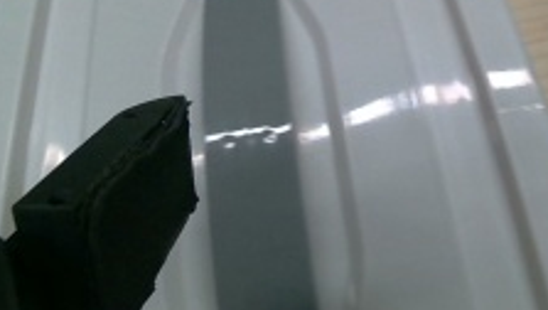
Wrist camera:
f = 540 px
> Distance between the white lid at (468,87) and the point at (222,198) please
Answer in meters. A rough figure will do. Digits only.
0.08
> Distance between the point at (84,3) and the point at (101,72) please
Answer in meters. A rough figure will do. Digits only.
0.03
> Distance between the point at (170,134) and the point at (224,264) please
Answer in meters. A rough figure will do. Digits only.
0.07
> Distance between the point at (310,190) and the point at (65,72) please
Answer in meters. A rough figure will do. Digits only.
0.09
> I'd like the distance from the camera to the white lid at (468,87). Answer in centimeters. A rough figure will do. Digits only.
16
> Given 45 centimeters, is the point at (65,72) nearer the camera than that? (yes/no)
Yes
